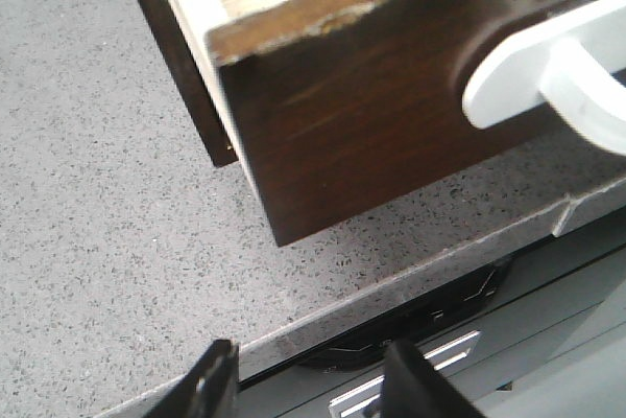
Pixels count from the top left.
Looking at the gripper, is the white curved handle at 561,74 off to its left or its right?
It's right for the white curved handle at 561,74.
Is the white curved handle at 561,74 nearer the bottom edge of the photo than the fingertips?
No.
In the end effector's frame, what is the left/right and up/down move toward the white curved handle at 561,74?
You'd move 5.7 cm to the right and 6.4 cm up.
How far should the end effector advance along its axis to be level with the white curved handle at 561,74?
The white curved handle at 561,74 is 2.2 cm ahead.
